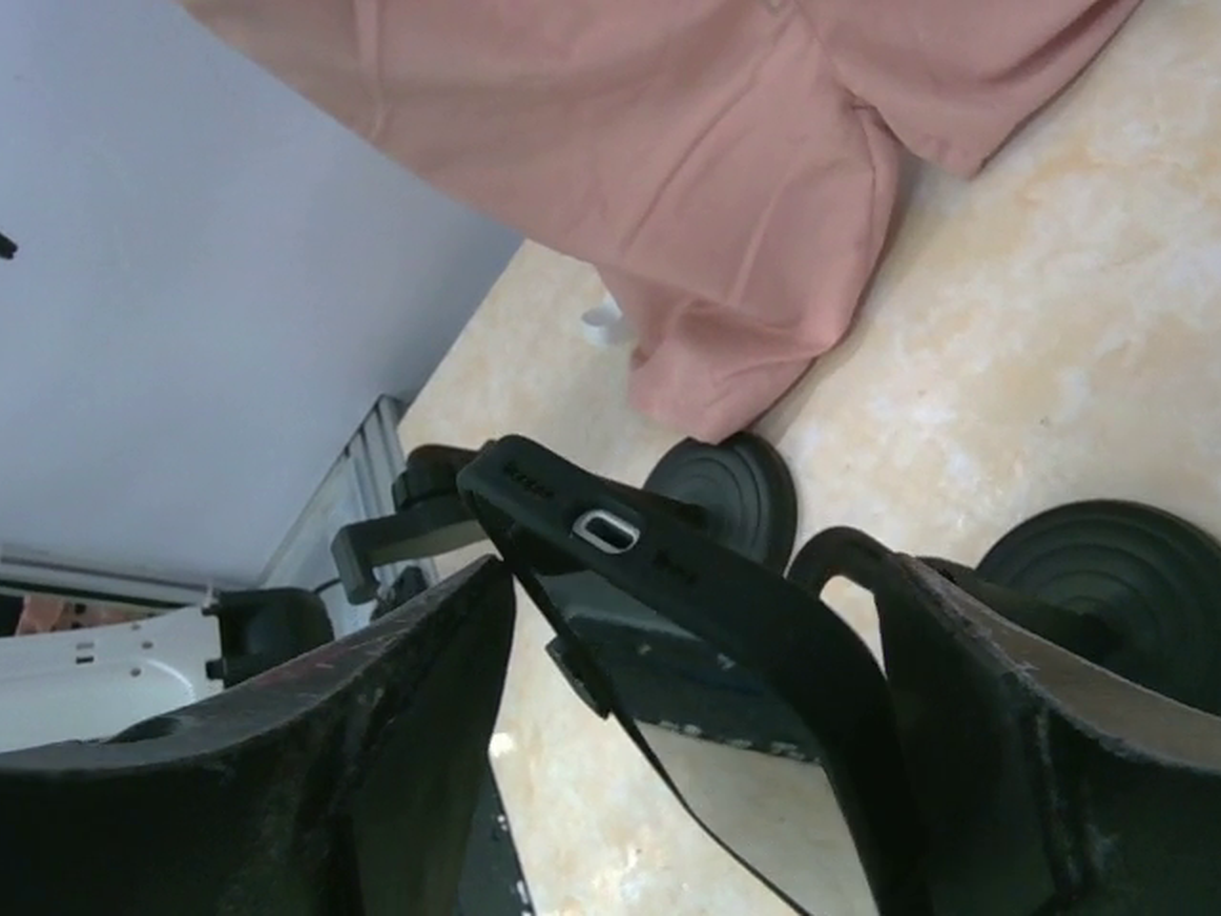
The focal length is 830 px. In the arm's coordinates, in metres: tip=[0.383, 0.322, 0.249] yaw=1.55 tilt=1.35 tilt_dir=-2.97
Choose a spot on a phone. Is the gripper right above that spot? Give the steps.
Phone: at (674, 573)
Going straight down, the gripper lands at: (695, 577)
Offset right in the picture ≈ 0.023 m (measured parallel to the ground, though from here the point appears left of the landing spot)
Offset up in the picture ≈ -0.011 m
Picture right, in the arm's axes = (cos(yaw), sin(yaw)) = (cos(1.55), sin(1.55)) = (0.021, 1.000)
Picture up, in the arm's axes = (-sin(yaw), cos(yaw)) = (-1.000, 0.021)
Move = offset right × picture right + offset up × picture up = 0.023 × (0.021, 1.000) + (-0.011) × (-1.000, 0.021) = (0.011, 0.023) m
Goal = tip + move = (0.383, 0.322) + (0.011, 0.023) = (0.394, 0.345) m
Distance to move = √(0.011² + 0.023²) = 0.025 m
Lined up (within 0.02 m)? 0.025 ≥ 0.02, so no
